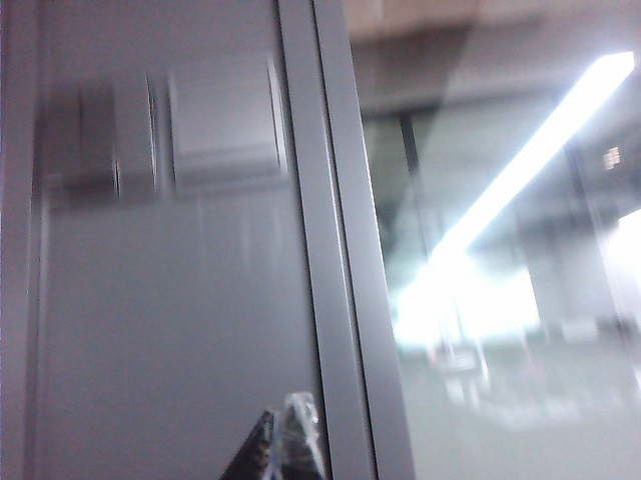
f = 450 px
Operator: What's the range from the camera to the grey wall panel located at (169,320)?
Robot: About 13.2 inches from the camera.
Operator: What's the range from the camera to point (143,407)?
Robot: About 12.7 inches from the camera.
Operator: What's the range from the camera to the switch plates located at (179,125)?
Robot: About 14.4 inches from the camera.
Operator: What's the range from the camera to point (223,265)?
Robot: About 13.5 inches from the camera.
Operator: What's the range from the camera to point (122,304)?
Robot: About 13.4 inches from the camera.
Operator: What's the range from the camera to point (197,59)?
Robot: About 15.4 inches from the camera.
